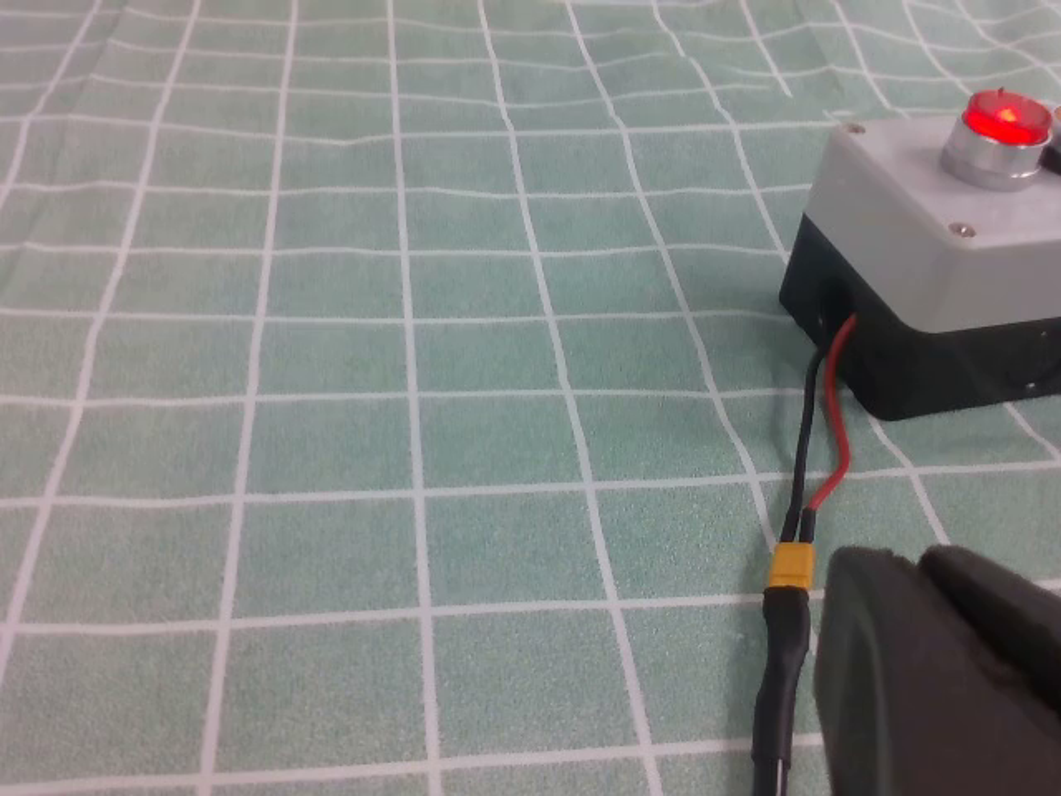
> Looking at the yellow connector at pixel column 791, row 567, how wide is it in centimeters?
1.0 cm
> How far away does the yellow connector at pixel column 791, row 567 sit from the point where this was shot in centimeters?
26.0 cm
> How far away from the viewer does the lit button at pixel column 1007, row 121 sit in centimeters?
28.8 cm
